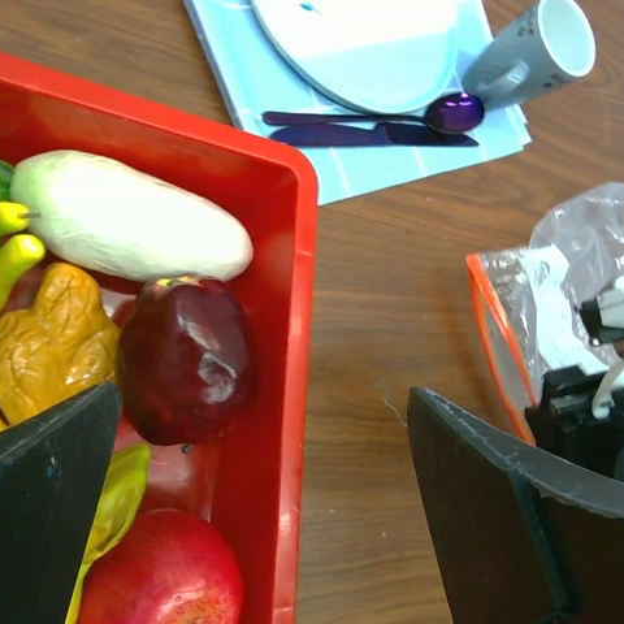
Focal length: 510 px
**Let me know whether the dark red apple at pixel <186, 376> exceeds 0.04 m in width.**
Yes.

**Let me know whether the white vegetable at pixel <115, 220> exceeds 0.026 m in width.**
Yes.

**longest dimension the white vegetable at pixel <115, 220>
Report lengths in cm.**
Roughly 12.4 cm.

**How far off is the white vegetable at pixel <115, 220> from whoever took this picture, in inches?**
Roughly 9.7 in.

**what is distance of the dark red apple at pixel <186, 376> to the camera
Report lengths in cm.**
Roughly 23.3 cm.

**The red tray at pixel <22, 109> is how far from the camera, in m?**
Roughly 0.226 m.

